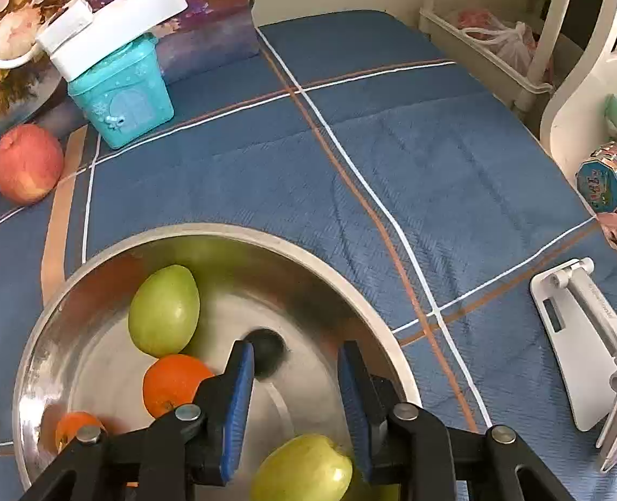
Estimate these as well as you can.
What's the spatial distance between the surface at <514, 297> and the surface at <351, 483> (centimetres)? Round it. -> Best guess: 15 cm.
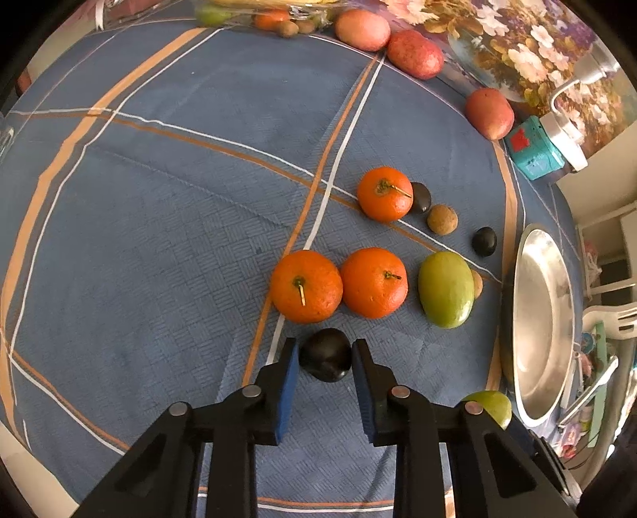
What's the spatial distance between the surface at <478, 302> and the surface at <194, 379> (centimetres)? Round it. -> Best guess: 22 cm.
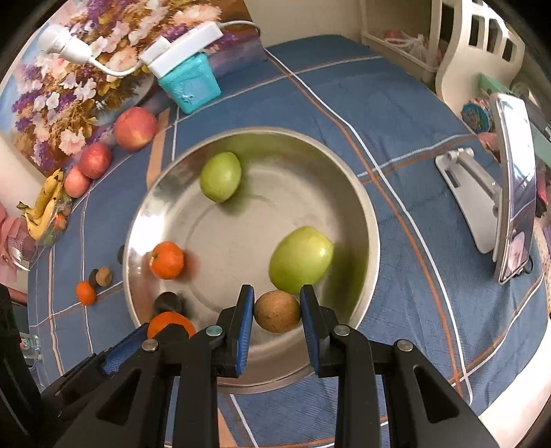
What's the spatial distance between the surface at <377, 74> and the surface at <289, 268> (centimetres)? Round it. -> Best guess: 32 cm.
